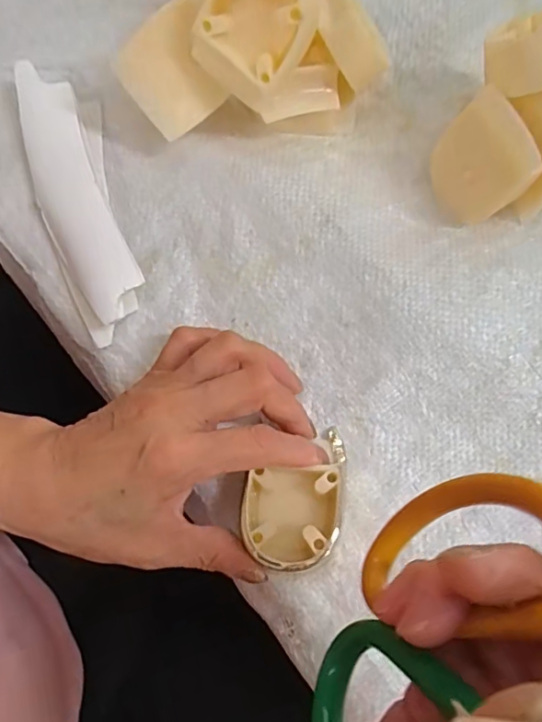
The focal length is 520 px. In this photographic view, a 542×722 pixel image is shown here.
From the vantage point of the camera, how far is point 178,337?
0.25 meters

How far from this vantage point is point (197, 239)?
0.29 metres

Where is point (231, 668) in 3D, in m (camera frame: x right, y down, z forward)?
(-0.025, 0.195, 0.327)

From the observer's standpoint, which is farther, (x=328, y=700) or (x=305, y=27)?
(x=305, y=27)

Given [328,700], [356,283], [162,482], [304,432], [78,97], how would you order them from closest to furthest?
[328,700]
[162,482]
[304,432]
[356,283]
[78,97]

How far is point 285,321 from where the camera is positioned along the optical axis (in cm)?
27.4

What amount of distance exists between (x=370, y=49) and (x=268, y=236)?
0.10m

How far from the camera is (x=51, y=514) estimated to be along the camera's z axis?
21.4cm

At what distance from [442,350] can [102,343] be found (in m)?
0.18

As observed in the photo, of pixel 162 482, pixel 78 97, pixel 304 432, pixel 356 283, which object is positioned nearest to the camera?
pixel 162 482

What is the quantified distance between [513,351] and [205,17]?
0.22m

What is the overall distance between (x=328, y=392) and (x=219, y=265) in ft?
0.30

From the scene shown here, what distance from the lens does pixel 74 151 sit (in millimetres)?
294

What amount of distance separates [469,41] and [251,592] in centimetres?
34.0

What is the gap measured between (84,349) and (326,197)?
155mm

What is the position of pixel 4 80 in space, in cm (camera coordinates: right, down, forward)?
(-15.4, -16.3, 31.9)

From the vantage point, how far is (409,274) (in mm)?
269

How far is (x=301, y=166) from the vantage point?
0.29 m

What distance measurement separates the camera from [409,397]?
262mm

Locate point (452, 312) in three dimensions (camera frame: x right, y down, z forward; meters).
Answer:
(0.094, -0.025, 0.263)

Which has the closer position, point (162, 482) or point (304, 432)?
point (162, 482)

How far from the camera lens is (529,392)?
25.8 cm

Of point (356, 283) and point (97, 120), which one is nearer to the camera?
point (356, 283)
